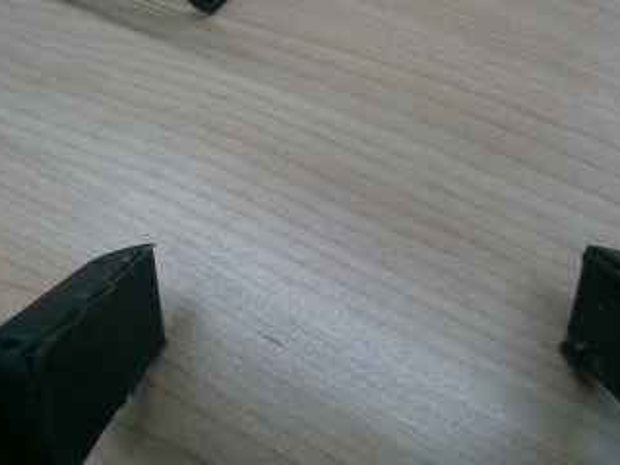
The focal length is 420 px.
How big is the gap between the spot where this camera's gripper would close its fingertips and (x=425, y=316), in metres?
0.02

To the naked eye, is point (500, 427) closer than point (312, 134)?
Yes

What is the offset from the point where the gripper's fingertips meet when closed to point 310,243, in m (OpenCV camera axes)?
(-0.013, -0.004, 0.002)

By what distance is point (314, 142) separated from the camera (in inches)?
5.03

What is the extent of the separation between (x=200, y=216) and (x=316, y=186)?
33 millimetres

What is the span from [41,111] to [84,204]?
0.130 feet

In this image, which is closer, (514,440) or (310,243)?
(514,440)

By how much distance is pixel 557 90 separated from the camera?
135 millimetres

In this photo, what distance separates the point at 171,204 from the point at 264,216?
0.087 feet

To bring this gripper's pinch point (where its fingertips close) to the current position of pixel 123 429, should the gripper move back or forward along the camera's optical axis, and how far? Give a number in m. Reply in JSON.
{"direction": "back", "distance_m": 0.023}

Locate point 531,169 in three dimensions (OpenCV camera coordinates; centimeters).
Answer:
(6.6, -1.9, 12.2)

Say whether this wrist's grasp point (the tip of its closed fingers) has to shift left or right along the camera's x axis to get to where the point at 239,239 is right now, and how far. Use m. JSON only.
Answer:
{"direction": "left", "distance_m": 0.032}

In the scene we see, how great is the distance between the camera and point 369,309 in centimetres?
10.5

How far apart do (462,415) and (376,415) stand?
0.02 m

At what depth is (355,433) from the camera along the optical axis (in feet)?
0.31

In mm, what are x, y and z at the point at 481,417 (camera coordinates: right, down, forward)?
(39, 42, 94)

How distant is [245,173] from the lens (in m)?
0.12

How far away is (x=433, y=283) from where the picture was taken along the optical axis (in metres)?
0.11

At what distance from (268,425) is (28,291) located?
0.07m

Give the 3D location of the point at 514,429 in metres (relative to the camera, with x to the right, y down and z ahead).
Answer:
(0.046, 0.045, 0.093)

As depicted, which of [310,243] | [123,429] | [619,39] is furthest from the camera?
[619,39]

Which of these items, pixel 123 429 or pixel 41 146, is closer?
pixel 123 429

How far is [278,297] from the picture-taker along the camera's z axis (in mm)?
107

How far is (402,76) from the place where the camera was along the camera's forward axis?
0.14m

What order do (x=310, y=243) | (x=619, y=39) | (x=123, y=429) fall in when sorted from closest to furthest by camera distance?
(x=123, y=429) < (x=310, y=243) < (x=619, y=39)

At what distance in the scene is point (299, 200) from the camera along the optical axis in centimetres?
11.9

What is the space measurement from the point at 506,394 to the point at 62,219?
12.3cm
